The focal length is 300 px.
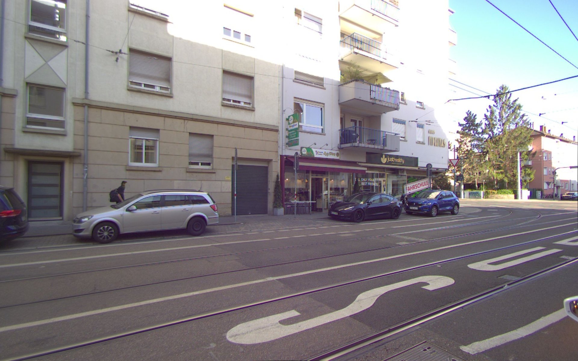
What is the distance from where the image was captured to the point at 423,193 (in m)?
19.8

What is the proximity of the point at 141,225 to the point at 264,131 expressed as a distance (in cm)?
858

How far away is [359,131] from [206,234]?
1178cm

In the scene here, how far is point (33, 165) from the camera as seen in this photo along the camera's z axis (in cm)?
1125

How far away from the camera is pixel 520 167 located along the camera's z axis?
177ft

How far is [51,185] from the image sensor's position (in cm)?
1154

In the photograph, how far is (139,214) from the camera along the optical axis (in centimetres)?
927

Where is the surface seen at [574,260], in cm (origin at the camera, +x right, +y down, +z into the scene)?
(592, 155, 619)

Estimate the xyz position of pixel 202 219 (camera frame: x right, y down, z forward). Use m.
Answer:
(-3.13, 1.26, 10.45)

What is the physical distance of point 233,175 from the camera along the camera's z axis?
43.6 ft

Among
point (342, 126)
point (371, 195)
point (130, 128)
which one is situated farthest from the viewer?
point (342, 126)

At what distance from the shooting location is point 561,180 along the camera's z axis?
216ft

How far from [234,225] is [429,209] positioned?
12.0 metres

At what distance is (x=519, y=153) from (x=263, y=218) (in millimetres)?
58183

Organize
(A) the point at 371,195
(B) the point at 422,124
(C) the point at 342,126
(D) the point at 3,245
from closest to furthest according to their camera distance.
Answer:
(D) the point at 3,245 → (A) the point at 371,195 → (C) the point at 342,126 → (B) the point at 422,124

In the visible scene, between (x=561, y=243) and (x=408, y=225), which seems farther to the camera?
(x=408, y=225)

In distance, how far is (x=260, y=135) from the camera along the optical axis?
1606 cm

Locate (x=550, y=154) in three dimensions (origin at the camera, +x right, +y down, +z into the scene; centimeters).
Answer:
(5347, -555, 6120)

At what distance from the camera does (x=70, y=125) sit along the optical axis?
11.5 m

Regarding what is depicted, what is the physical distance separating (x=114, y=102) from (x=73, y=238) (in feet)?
19.1

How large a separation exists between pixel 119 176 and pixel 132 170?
53cm

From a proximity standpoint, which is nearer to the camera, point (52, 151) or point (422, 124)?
point (52, 151)

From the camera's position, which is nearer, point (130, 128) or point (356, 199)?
point (130, 128)
